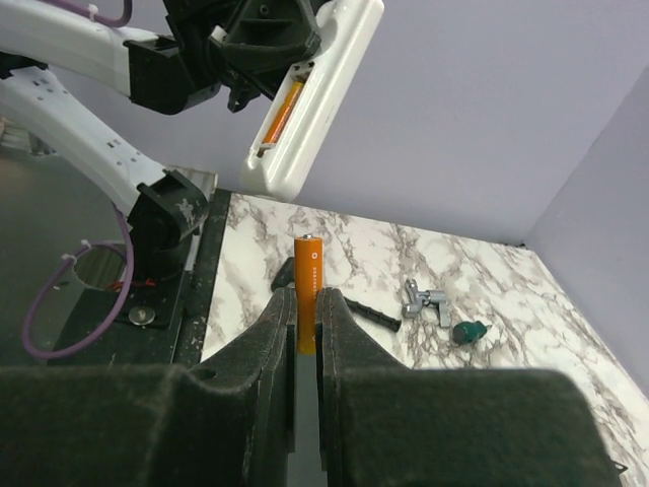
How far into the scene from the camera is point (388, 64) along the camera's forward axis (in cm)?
69.1

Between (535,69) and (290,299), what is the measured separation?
2.602 ft

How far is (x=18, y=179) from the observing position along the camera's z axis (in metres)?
0.627

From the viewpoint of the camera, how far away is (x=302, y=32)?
22.0 cm

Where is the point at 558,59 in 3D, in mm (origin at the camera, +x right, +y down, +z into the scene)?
(420, -339, 715)

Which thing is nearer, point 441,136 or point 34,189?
point 34,189

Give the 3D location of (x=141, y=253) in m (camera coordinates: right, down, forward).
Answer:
(-0.235, 0.009, 0.501)

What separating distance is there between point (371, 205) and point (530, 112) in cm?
36.3

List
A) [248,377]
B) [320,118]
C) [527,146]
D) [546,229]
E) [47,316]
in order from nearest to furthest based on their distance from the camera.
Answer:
[248,377], [320,118], [47,316], [527,146], [546,229]

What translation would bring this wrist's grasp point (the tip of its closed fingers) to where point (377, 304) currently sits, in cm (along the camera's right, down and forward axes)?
(8.7, 7.6, 49.3)

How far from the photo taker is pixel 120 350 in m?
0.454

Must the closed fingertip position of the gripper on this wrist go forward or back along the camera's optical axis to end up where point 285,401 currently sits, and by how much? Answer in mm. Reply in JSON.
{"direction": "back", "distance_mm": 68}

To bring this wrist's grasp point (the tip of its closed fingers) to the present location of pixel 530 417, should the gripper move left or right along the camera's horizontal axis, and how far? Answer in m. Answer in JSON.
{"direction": "right", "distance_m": 0.022}

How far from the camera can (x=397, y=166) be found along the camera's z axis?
82.2 cm

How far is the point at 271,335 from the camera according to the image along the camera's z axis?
0.096 meters

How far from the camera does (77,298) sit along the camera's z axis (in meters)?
0.489

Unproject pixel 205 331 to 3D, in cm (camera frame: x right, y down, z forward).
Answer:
(-15.9, 11.2, 52.0)

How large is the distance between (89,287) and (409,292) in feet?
1.557

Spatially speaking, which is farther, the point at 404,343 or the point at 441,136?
the point at 441,136

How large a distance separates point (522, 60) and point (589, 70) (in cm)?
14.0

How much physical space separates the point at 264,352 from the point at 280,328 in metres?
0.015

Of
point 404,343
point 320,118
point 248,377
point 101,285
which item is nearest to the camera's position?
point 248,377

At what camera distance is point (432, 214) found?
2.978ft

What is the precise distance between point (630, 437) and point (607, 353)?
17.7 cm

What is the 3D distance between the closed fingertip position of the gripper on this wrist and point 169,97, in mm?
320

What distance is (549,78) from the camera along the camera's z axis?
0.737 meters

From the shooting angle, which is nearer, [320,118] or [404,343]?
[320,118]
